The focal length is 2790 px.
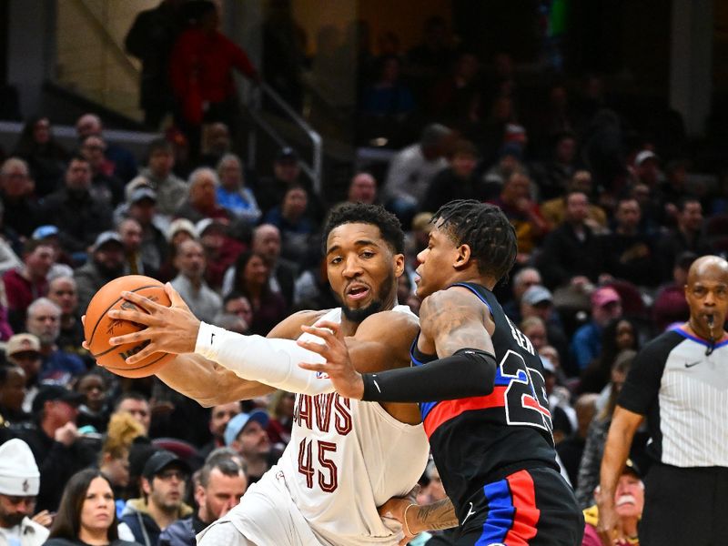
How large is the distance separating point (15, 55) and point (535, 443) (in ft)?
73.1

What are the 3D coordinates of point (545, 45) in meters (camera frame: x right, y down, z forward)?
(2.70, -3.38, 41.50)

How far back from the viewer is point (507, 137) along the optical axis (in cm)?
3244

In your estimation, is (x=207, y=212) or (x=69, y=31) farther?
(x=69, y=31)

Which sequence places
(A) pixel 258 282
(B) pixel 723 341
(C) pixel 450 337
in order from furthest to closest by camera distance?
(A) pixel 258 282
(B) pixel 723 341
(C) pixel 450 337

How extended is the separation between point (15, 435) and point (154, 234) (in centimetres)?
663

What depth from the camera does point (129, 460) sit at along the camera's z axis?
1725 centimetres

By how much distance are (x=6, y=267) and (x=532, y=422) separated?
1320cm

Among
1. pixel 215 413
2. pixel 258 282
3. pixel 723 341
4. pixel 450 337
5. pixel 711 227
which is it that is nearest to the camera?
pixel 450 337

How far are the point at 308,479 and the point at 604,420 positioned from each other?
856cm

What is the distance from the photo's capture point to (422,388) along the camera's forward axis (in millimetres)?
8664

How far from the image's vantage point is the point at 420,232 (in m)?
24.5

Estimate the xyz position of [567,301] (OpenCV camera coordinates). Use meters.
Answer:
(1.85, 0.26, 25.34)

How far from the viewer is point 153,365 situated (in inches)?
381

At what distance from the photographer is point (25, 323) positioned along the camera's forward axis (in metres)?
21.1

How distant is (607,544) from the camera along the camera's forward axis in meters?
14.3

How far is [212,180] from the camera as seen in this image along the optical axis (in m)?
24.9

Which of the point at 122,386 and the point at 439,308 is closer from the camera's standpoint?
the point at 439,308

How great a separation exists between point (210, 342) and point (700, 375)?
528 cm

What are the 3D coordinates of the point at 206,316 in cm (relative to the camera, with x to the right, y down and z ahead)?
(-124, 34, 2194)

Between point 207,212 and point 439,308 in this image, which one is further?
point 207,212

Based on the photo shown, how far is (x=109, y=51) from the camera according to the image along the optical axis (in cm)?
3022

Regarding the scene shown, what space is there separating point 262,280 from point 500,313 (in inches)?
528
